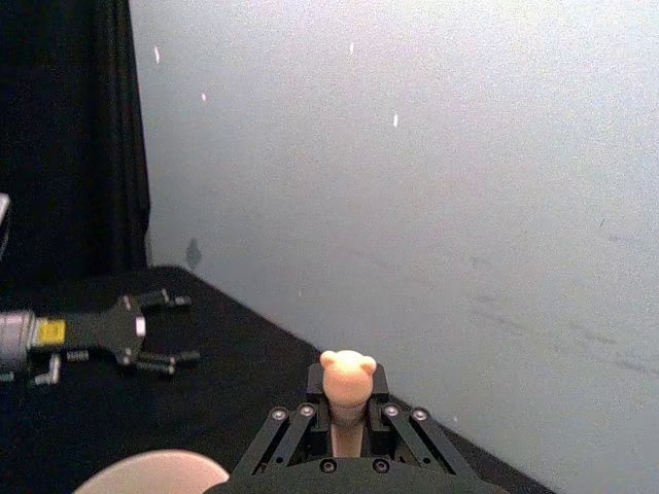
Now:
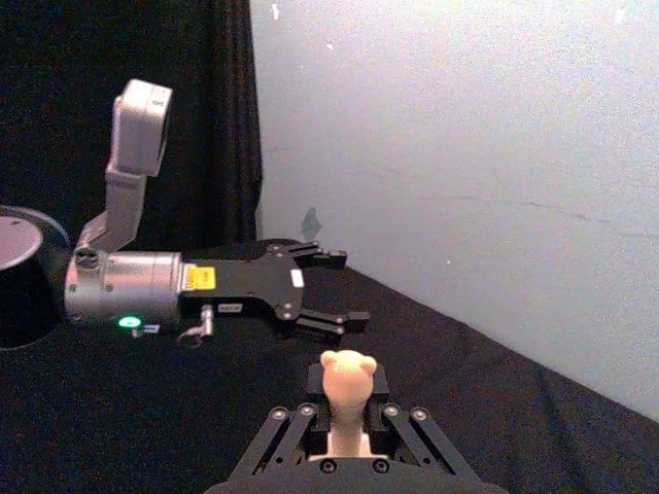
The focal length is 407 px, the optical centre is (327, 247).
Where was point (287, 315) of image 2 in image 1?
[126, 360]
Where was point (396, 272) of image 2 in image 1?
[263, 300]
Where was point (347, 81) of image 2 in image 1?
[218, 131]
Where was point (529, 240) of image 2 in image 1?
[353, 279]
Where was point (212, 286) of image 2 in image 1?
[61, 338]
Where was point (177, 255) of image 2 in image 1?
[28, 313]
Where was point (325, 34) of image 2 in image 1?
[200, 86]
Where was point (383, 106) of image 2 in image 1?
[247, 157]
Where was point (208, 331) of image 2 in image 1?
[54, 379]
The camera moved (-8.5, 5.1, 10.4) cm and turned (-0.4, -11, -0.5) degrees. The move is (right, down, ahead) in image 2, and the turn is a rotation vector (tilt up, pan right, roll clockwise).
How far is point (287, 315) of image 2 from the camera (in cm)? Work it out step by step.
Match in image 1: (126, 360)
Lens distortion: small
With the camera's turn undone = (126, 360) rotated by (0.4, 11, 0.5) degrees = (215, 348)
Disparity in x = 215 − 287 = -72 px
Pixels from centre = 215 − 327 = -112 px
Depth = (focal length × move right − pixels from centre × move ahead) / disparity = (407 × (-8.5) − (-112) × 10.4) / (-72) = (-3459.5 − (-1164.8)) / (-72) = -2294.7 / (-72) = 31.9 cm
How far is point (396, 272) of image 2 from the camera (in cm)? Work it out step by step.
Match in image 1: (263, 300)
Lens distortion: small
With the camera's turn undone = (263, 300) rotated by (0.4, 11, 0.5) degrees = (341, 296)
Disparity in x = 341 − 396 = -55 px
Pixels from centre = 341 − 327 = 14 px
Depth = (focal length × move right − pixels from centre × move ahead) / disparity = (407 × (-8.5) − 14 × 10.4) / (-55) = (-3459.5 − 145.6) / (-55) = -3605.1 / (-55) = 65.5 cm
